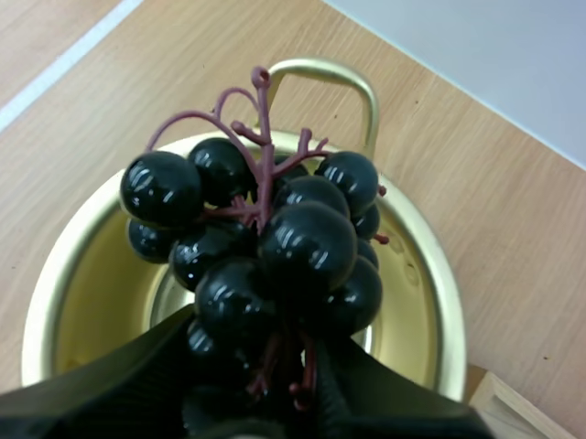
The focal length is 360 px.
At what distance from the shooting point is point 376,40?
0.25m

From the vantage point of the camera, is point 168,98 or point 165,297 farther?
point 168,98

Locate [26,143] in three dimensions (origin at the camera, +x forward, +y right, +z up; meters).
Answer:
(0.228, -0.176, 0.052)

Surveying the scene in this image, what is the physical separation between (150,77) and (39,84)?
0.07 metres

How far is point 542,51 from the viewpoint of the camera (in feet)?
0.80

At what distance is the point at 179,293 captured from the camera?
197 mm

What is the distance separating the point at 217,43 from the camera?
247 mm

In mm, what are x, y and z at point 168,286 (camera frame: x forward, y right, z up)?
(195, -71, -35)

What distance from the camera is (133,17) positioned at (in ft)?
0.83

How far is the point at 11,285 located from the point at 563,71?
1.242 feet

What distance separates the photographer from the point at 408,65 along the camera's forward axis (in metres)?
0.24

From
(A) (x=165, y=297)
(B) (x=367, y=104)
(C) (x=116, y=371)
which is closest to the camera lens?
(C) (x=116, y=371)

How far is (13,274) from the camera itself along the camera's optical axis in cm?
20.7

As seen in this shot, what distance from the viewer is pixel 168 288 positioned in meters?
0.20

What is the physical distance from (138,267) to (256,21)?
0.622 feet

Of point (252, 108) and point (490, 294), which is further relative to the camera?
point (252, 108)

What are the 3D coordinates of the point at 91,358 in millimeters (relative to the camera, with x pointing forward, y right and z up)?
(149, -87, -57)

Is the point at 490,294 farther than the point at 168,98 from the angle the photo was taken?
No

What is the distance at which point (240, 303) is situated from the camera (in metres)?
0.08

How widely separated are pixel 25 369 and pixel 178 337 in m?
0.08

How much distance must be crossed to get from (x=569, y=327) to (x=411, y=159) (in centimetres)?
13.3

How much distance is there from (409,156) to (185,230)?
0.556ft

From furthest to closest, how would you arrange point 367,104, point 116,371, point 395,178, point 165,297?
point 395,178 > point 165,297 > point 367,104 > point 116,371
